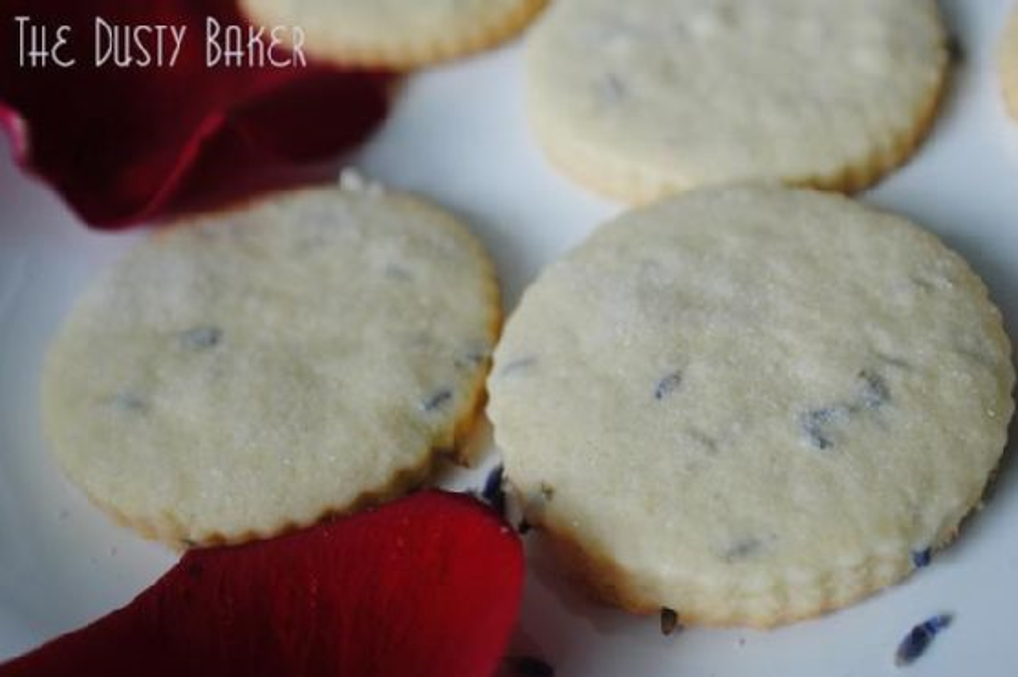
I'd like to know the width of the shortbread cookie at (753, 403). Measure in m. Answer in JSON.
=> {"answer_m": 0.054}
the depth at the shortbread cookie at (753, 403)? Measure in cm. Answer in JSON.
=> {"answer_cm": 22.0}
